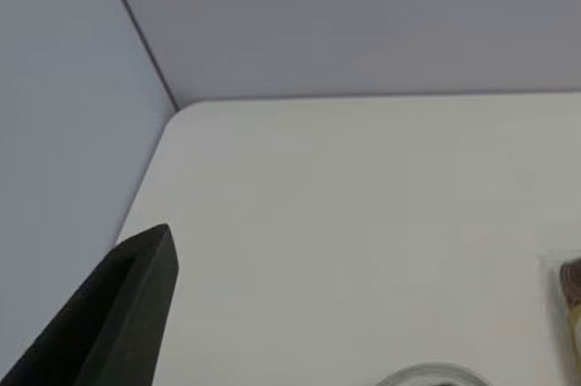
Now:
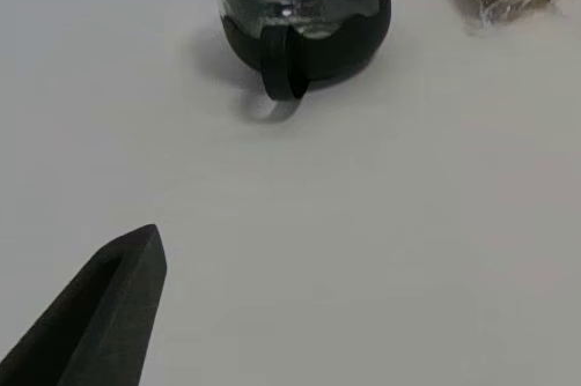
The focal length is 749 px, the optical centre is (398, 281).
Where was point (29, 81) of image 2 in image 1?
out of view
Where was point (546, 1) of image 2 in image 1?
out of view
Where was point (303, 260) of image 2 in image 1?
out of view
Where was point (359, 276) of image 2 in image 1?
out of view
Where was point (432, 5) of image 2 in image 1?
out of view
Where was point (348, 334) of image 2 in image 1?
out of view
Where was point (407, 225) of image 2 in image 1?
out of view
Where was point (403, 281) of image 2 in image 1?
out of view
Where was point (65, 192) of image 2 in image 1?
out of view
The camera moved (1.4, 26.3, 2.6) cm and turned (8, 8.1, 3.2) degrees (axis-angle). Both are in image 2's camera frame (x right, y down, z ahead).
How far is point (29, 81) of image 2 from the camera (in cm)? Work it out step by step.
Match in image 1: out of view, so can't triangulate
Estimated depth ~ 35.8 cm
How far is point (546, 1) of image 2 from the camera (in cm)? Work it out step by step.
Match in image 1: out of view, so can't triangulate
Estimated depth ~ 36.9 cm
